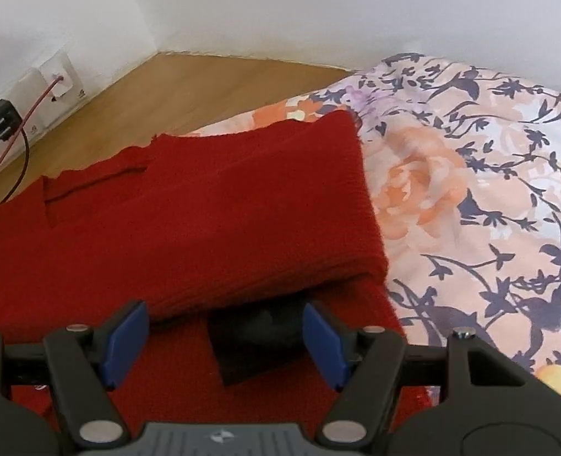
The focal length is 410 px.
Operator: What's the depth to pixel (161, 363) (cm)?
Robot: 22.9
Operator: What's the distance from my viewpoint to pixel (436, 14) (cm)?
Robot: 32.3
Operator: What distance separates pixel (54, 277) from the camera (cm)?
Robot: 26.9
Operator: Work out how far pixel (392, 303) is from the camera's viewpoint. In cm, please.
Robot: 23.6
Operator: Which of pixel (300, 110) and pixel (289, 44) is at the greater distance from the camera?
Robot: pixel (289, 44)
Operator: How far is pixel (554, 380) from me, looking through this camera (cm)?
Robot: 17.5
